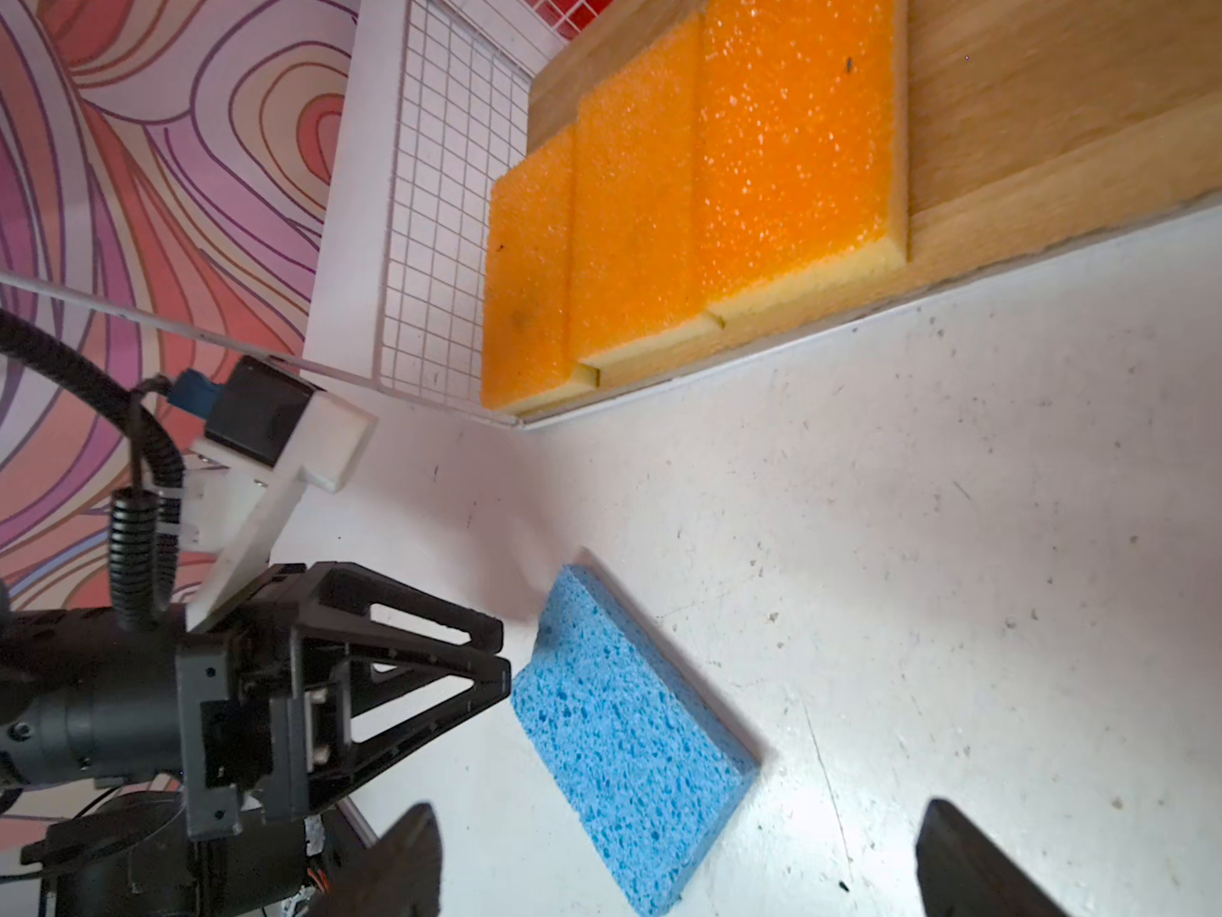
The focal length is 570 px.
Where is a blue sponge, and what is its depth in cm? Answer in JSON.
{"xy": [648, 766], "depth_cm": 22.1}
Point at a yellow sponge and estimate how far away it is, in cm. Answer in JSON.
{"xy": [801, 182], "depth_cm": 17.7}
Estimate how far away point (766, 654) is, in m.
0.208
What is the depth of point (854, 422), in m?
0.194
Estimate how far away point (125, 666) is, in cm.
19.4
